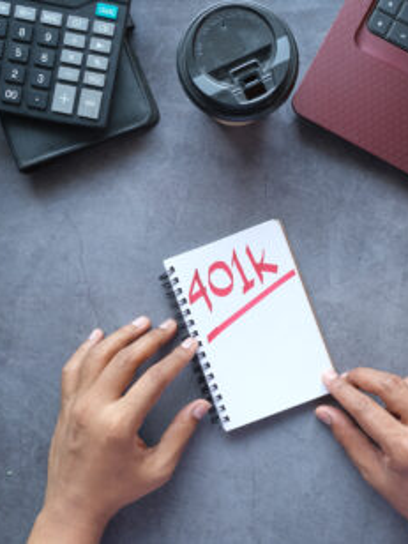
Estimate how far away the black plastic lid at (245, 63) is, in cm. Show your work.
Endpoints: (237, 1), (237, 124)
Physical size: about 13.1 cm
Size in the image = 124 - 1 = 123 px
Focal length: about 560 px
Depth = focal length * physical size / size in the image = 560 * 13.1 / 123 = 59.6 cm
